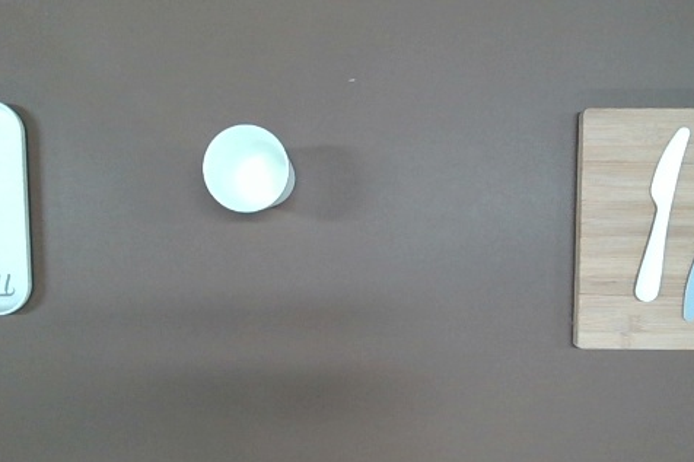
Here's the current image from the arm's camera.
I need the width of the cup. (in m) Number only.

0.079

